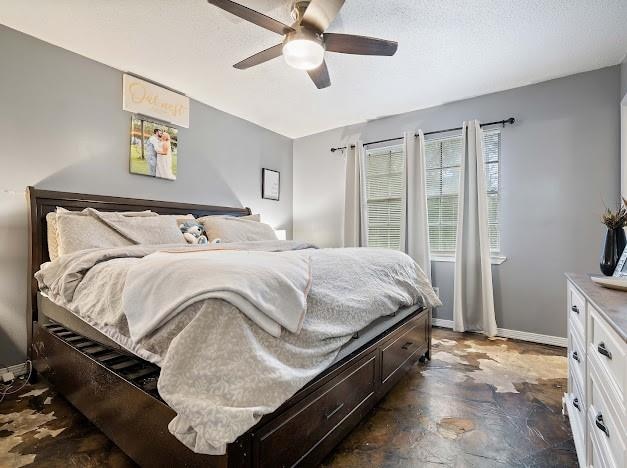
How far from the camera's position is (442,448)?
1.46 metres

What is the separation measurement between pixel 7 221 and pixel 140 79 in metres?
1.55

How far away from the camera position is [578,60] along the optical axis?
2578mm

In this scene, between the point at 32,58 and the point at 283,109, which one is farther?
the point at 283,109

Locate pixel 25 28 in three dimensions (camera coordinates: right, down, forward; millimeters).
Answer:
(-1978, -1411, 2193)

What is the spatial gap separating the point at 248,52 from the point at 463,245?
263 centimetres

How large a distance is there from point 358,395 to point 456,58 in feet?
8.47

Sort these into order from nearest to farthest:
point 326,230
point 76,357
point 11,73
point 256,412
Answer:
point 256,412, point 76,357, point 11,73, point 326,230

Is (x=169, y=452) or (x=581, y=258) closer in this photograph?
(x=169, y=452)

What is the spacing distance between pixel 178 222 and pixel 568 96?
3627 mm

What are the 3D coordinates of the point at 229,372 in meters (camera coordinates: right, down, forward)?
(-0.24, 0.39, 0.90)

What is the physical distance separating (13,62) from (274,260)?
2477 millimetres

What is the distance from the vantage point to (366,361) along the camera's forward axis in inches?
61.4

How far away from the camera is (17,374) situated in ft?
7.18

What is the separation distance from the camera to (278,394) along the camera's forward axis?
0.96 metres

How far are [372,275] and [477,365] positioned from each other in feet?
4.32

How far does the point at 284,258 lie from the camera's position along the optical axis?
1.39 metres

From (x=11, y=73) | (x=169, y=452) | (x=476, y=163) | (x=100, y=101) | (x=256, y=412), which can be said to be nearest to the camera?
(x=256, y=412)

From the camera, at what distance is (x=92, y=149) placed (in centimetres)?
259

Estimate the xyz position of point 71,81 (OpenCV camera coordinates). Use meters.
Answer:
(-1.87, -1.18, 2.47)

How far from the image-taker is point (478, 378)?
217 centimetres

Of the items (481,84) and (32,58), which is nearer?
(32,58)

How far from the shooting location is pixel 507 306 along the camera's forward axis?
309 cm
